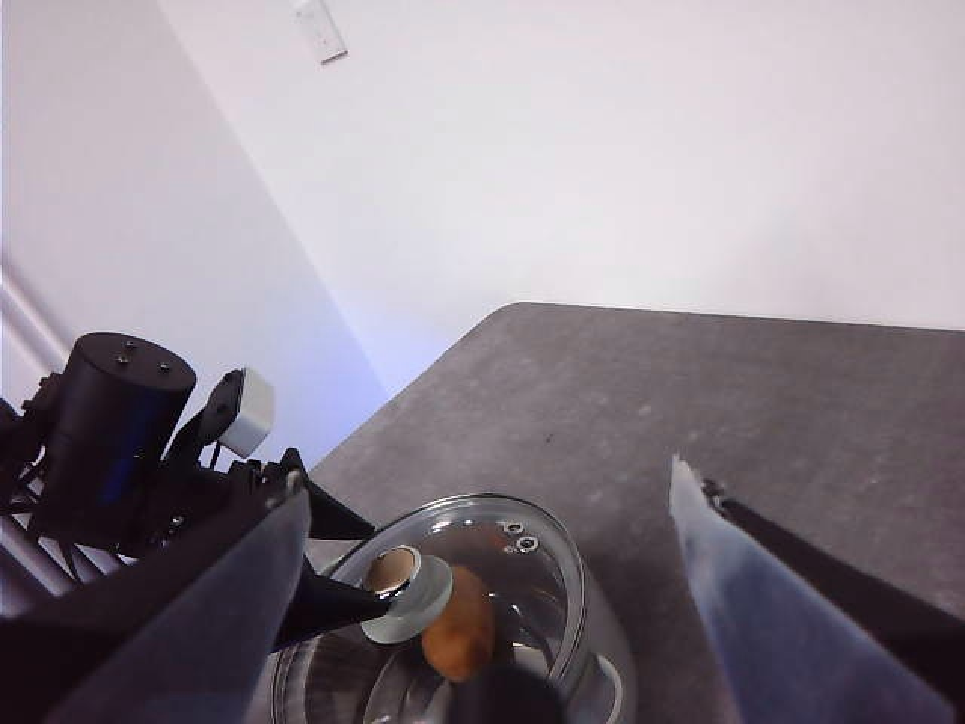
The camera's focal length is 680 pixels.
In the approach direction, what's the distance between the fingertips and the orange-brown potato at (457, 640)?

~277 mm

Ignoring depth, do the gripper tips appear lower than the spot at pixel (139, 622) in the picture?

no

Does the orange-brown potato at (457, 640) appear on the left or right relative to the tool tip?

left

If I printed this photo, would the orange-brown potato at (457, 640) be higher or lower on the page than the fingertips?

lower

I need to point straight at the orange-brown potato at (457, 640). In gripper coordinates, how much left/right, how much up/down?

26 mm to the left, then 301 mm down

